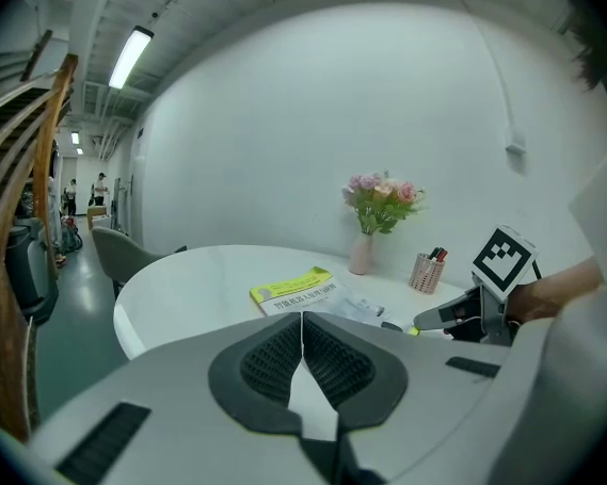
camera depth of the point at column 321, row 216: 0.65 m
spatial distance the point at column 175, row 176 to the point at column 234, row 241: 0.94 m
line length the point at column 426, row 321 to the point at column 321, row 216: 0.51 m
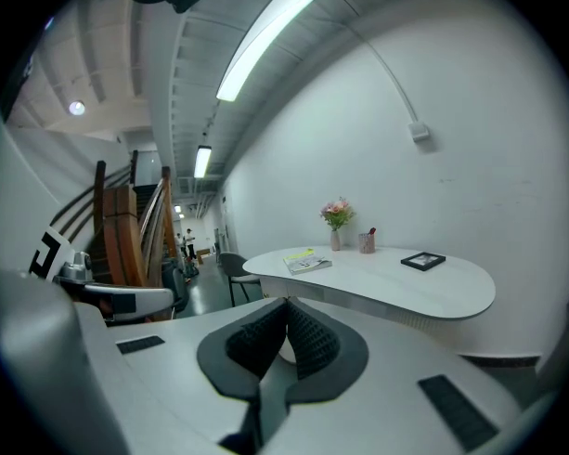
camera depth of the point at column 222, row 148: 2.54 m
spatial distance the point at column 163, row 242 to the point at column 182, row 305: 1.30 m
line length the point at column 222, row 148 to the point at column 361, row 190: 2.83 m
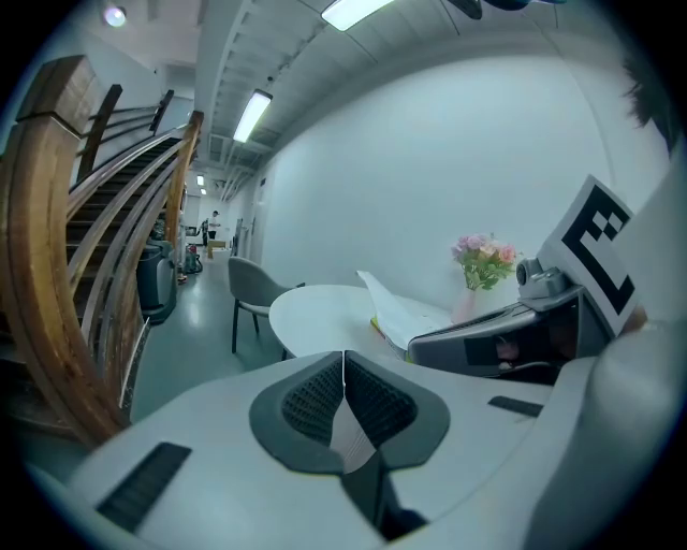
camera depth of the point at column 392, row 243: 0.82 m
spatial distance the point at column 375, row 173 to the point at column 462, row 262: 0.74 m
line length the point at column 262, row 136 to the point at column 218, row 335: 3.25 m
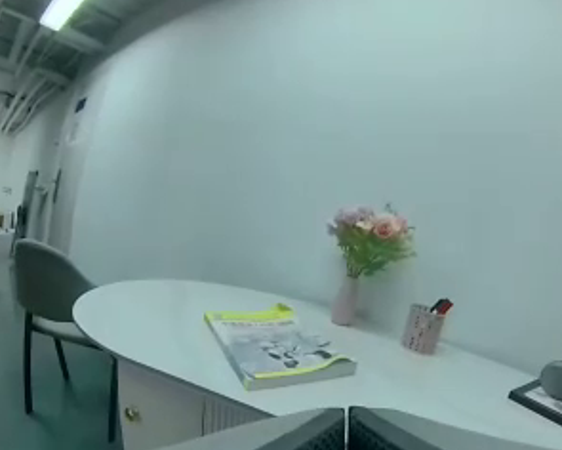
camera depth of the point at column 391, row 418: 0.08 m
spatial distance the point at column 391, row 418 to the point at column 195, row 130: 1.53 m
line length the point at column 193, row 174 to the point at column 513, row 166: 1.27 m
